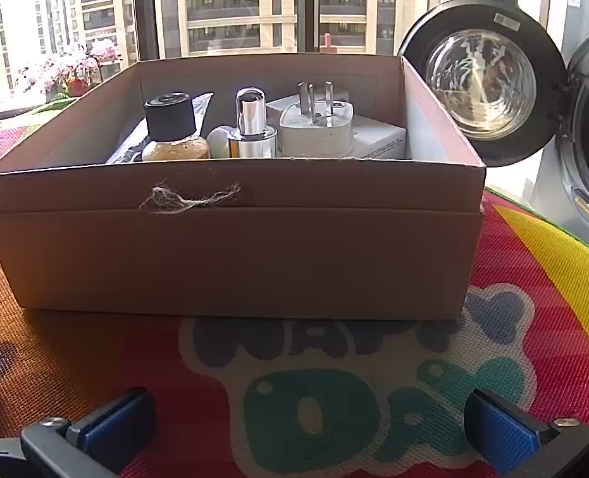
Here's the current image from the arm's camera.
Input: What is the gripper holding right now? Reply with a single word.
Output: Nothing
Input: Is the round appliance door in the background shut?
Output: No, it's open.
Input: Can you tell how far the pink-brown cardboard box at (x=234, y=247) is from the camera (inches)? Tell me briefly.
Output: Somewhere near 6.7 inches.
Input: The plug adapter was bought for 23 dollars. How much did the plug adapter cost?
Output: The plug adapter cost 23 dollars.
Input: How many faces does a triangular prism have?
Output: Five faces
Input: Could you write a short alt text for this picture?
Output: An open box of small items sits on a colorful patterned cloth near a sunny window, with a gripper in front.
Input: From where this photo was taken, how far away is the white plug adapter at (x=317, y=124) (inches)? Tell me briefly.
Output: Somewhere near 10.0 inches.
